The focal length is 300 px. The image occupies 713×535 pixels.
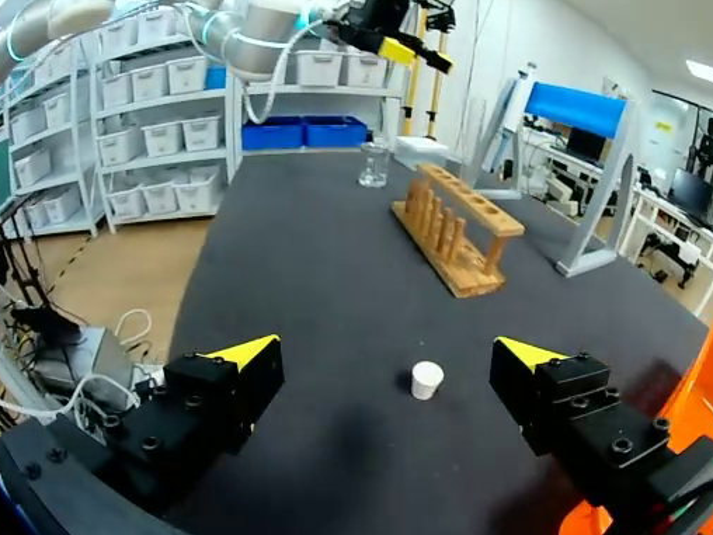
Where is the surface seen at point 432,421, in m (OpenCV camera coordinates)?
(0.053, 0.116, 0.193)

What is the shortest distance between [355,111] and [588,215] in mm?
2354

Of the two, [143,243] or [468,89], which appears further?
[468,89]

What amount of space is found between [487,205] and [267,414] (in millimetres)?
312

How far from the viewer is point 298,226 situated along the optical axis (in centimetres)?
43.8

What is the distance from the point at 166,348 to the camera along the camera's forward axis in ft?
3.567

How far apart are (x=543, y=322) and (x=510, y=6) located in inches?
132.24

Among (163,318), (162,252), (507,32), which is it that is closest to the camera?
(163,318)

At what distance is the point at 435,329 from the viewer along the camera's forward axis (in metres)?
0.274

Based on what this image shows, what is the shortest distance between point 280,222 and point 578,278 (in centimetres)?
45.7

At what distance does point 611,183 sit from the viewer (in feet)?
0.889

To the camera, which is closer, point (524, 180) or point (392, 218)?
point (392, 218)

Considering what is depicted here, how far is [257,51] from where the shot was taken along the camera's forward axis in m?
0.380

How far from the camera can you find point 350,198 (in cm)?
53.9

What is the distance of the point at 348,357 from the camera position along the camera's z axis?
0.805 feet

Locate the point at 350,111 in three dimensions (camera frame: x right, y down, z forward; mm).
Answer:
(-79, -1309, 2264)

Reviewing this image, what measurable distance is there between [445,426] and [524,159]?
3.353 m

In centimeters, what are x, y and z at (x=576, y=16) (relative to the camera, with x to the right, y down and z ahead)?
(261.7, -303.8, 182.6)

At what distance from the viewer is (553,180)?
257.6 cm

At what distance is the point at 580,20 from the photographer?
1860 millimetres

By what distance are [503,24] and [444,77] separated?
3.243 ft

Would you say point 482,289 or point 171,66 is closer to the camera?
point 482,289

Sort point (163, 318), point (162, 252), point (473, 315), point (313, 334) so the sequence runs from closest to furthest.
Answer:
point (313, 334) → point (473, 315) → point (163, 318) → point (162, 252)
